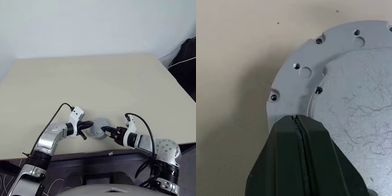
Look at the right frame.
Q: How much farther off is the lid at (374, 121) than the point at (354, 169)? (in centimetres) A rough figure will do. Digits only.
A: 4
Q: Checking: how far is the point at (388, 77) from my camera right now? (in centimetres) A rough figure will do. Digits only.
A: 11
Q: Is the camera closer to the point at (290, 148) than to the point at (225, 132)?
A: Yes
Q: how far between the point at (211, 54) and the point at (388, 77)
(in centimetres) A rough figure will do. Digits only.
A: 9
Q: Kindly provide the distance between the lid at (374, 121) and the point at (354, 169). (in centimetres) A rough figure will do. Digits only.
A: 4
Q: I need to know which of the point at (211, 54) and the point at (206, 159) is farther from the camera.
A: point at (211, 54)
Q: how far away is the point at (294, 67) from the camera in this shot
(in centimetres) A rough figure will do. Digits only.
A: 11
